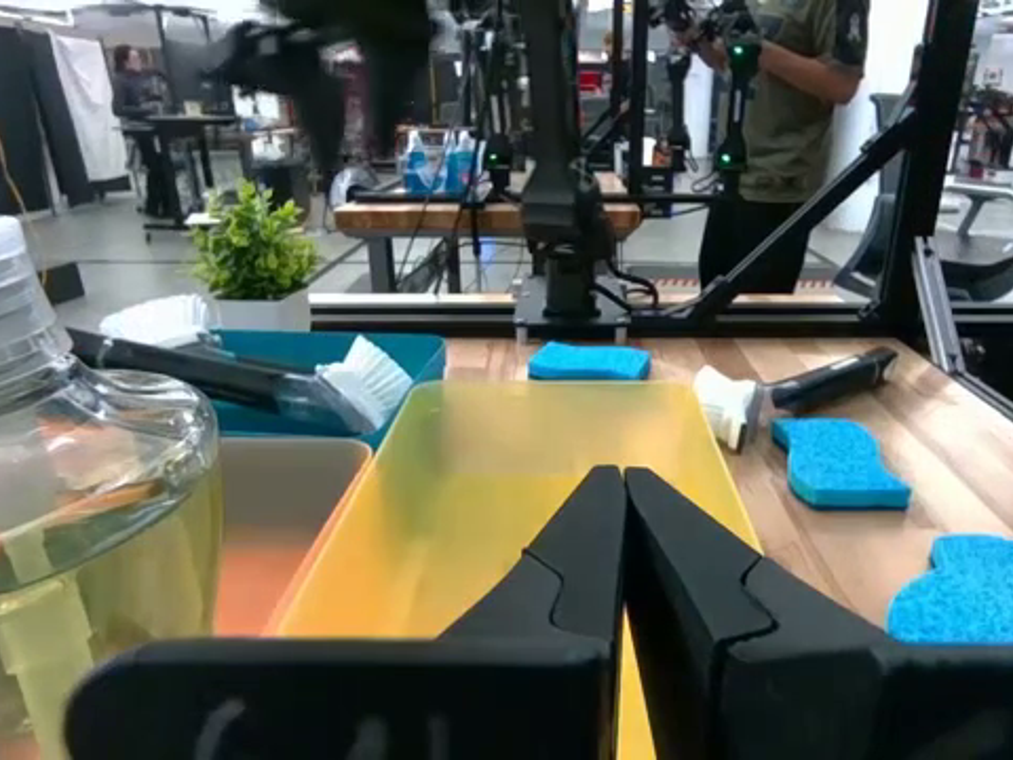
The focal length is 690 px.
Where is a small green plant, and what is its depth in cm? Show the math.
Pixel: (256, 264)
Opposite edges: (195, 240), (311, 240)
Size in pixels = 311 − 195 = 116 px
Real size ≈ 11.5 cm
Distance = focal length × real size / size in pixels = 690 × 11.5 / 116 = 68.4 cm
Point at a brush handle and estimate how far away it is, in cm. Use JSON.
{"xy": [855, 372], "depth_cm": 64.7}
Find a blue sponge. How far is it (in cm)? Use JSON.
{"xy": [1007, 592], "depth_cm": 35.3}
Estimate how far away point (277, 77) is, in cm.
38.9
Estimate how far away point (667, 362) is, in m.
0.74
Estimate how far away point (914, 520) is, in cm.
44.5
